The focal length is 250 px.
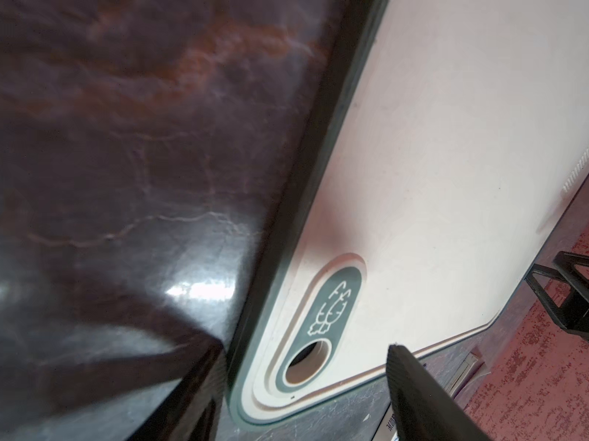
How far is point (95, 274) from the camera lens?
0.065 metres

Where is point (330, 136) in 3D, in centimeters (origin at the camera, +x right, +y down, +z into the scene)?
(1.1, -2.3, 7.3)

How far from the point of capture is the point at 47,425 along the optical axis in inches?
2.94

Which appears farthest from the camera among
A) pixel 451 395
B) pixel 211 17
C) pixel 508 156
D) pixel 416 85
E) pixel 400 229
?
pixel 451 395

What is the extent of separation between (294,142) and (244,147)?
0.016 m

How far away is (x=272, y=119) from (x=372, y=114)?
3.1 centimetres

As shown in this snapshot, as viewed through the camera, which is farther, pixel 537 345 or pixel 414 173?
pixel 537 345

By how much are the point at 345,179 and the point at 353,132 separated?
14 mm

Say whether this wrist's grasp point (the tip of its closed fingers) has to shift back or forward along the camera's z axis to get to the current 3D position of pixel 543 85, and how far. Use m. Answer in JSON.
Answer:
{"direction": "forward", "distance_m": 0.024}

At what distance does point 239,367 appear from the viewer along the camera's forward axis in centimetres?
9.4

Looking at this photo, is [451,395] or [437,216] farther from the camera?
[451,395]

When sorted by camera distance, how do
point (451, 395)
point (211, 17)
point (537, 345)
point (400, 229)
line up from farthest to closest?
1. point (537, 345)
2. point (451, 395)
3. point (400, 229)
4. point (211, 17)

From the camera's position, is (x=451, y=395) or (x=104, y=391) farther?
(x=451, y=395)

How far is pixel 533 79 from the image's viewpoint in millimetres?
111

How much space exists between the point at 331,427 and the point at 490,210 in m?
0.188

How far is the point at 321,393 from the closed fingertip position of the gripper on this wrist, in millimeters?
56

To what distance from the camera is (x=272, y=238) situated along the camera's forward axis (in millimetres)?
86

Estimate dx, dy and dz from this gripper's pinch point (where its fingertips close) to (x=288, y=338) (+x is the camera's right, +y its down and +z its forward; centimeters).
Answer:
(-0.7, -0.5, 0.4)

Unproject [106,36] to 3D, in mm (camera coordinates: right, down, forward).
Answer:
(-36, -33, 49)

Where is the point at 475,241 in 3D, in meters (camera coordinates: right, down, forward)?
(0.119, 0.013, 0.156)

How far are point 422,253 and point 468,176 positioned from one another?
4.1cm

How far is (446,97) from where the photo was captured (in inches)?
3.30

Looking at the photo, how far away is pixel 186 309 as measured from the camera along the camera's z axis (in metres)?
0.082

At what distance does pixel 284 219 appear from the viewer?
83mm

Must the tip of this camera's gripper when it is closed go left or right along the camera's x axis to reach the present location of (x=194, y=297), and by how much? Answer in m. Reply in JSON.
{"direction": "left", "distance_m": 0.037}

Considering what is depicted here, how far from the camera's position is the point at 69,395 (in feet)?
0.244

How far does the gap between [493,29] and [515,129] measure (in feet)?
0.205
